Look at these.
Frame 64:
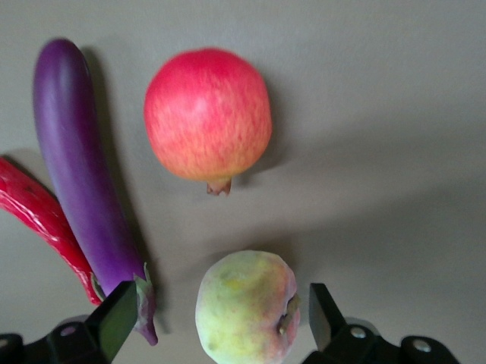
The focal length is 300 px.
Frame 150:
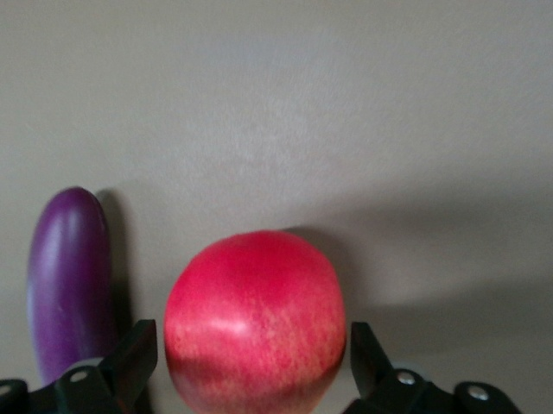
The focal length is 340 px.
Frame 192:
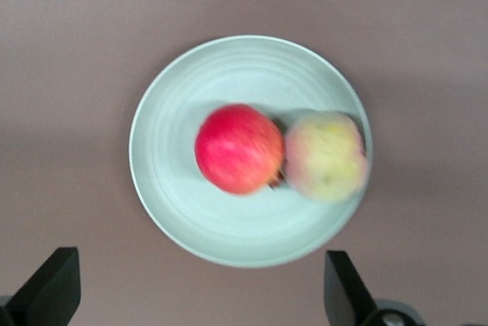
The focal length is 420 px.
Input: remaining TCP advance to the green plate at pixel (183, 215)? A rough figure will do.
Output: About 25 centimeters, forward only.
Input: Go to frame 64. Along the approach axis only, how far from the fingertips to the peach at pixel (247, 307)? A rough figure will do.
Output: About 1 centimeter, forward only.
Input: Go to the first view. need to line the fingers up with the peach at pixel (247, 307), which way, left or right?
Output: Right, judging by the image.
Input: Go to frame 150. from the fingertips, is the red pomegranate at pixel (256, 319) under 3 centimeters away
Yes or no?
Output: No.
